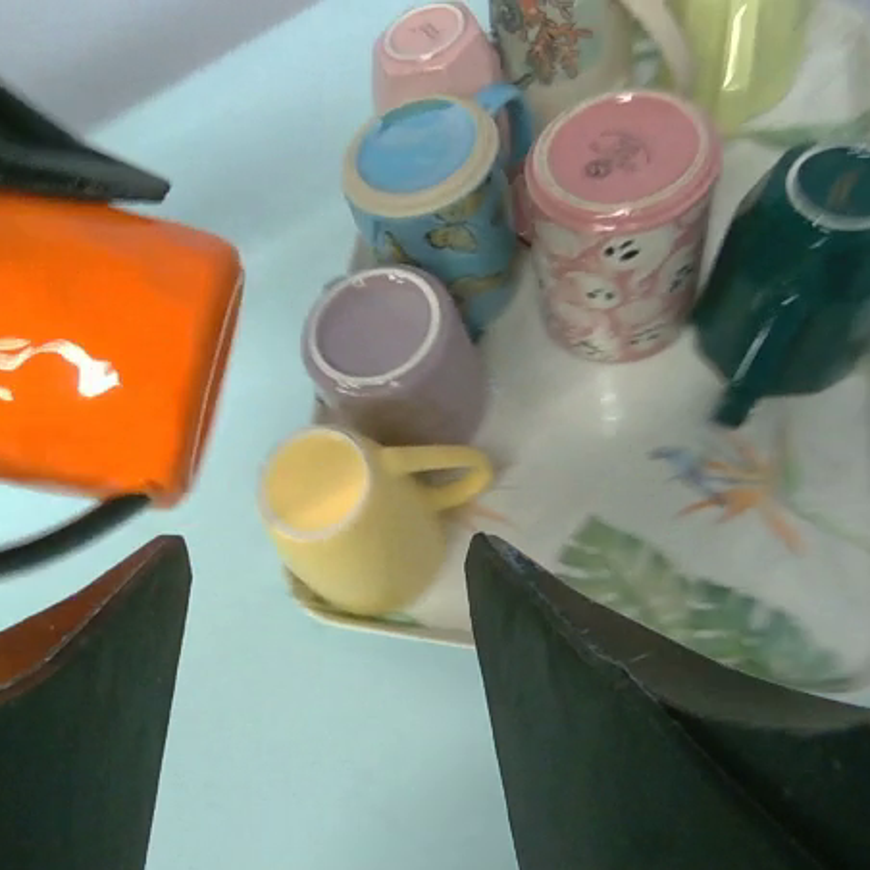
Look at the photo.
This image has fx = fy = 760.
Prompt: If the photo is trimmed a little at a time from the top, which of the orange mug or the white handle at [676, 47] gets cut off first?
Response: the white handle

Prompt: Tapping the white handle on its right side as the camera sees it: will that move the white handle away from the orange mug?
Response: no

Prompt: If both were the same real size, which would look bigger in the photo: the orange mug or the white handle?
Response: the orange mug

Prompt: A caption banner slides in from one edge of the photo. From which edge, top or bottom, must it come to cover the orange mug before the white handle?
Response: bottom

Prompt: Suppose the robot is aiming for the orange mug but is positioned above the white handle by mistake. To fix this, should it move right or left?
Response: left

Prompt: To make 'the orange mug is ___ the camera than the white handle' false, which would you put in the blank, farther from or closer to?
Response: farther from

